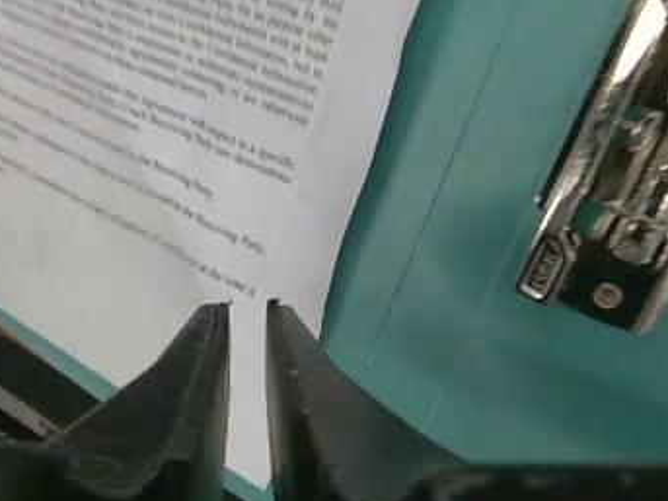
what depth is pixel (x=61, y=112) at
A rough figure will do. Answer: 24 centimeters
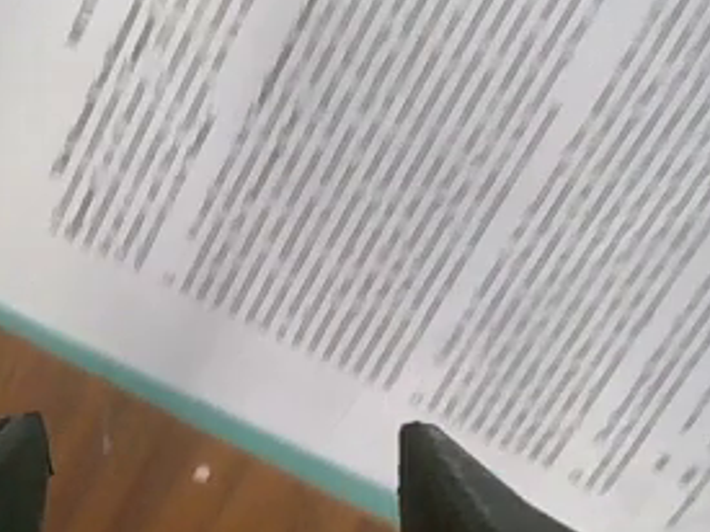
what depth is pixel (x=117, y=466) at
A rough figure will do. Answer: 26 centimeters
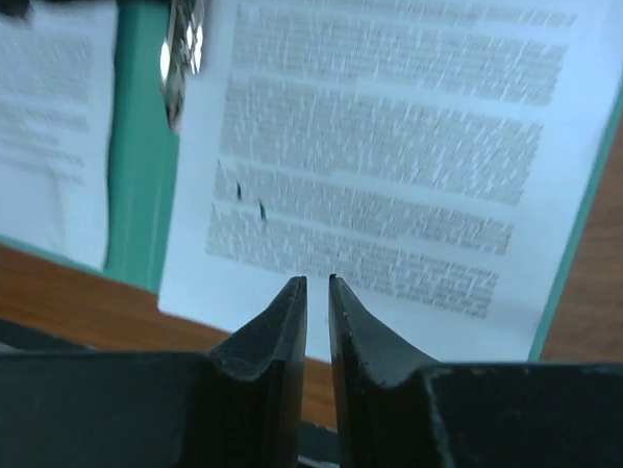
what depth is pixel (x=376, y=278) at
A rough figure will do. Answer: 22 centimeters
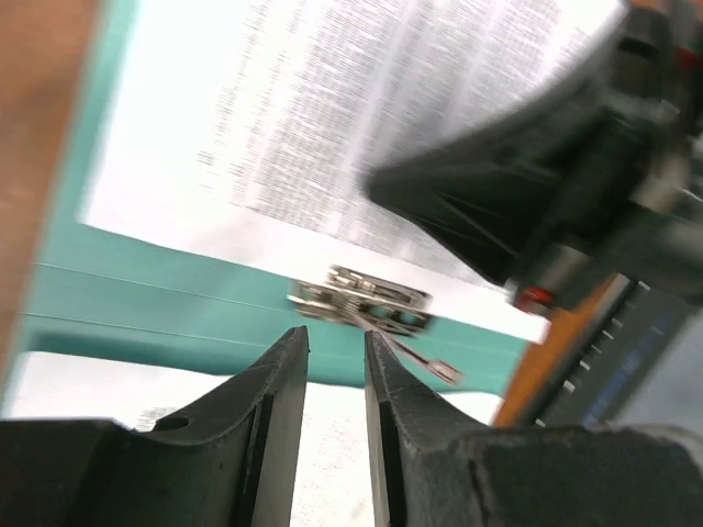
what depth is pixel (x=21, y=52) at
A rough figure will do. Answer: 14 centimeters
